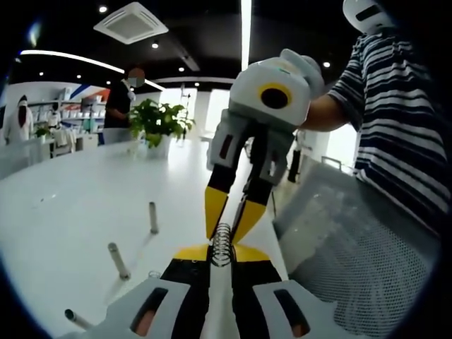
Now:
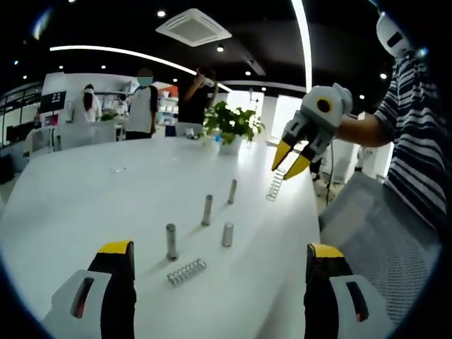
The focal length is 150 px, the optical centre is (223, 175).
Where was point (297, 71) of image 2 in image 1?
[232, 64]
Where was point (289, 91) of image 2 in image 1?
[223, 84]
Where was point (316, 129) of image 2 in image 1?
moved
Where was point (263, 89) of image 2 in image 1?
[196, 84]
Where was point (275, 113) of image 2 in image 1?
[208, 107]
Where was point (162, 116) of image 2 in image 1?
[95, 123]
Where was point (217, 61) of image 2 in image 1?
[151, 59]
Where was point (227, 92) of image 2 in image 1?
[160, 91]
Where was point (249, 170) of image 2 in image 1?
[180, 175]
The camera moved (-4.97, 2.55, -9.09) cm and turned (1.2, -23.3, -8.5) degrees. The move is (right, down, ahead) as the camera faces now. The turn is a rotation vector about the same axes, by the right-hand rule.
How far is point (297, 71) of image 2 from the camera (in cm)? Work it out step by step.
Match in image 1: (232, 64)
Lens distortion: too large to triangulate
Estimated depth ≈ 308.0 cm
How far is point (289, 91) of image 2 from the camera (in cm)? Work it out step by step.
Match in image 1: (223, 84)
Lens distortion: too large to triangulate
Estimated depth ≈ 408.3 cm
